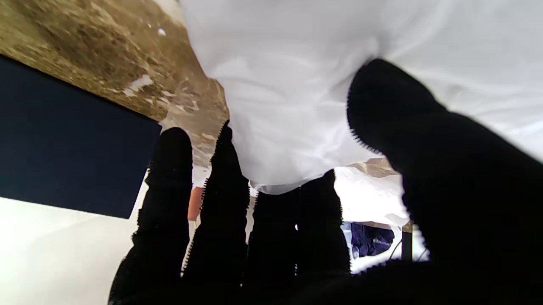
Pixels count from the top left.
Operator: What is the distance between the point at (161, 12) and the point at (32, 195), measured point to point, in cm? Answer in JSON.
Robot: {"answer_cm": 13.2}
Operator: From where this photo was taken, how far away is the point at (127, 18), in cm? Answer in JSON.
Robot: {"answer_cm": 8.5}
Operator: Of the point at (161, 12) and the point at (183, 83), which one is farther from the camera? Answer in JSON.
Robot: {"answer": "point at (183, 83)"}
